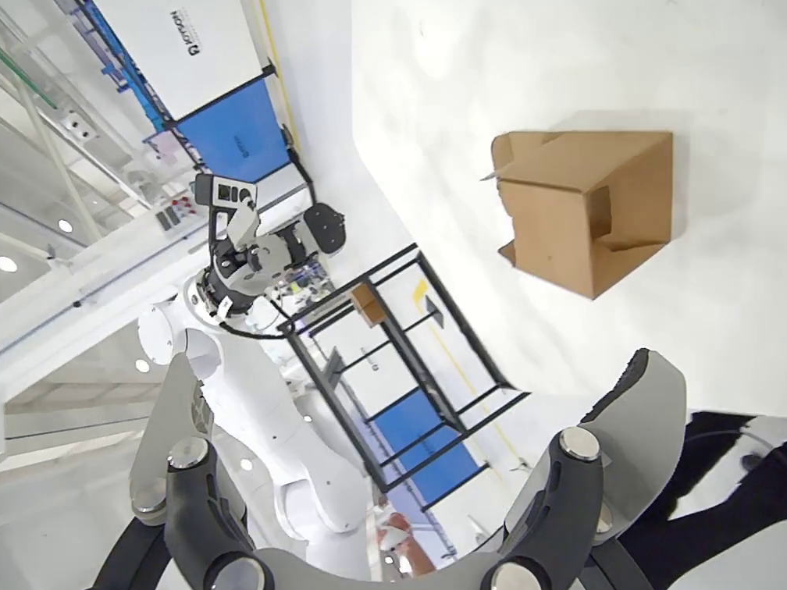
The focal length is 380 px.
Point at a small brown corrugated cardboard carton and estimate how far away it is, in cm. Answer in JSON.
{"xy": [587, 201], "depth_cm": 22.2}
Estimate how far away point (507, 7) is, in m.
0.277
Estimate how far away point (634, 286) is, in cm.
33.2
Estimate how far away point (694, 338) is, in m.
0.301
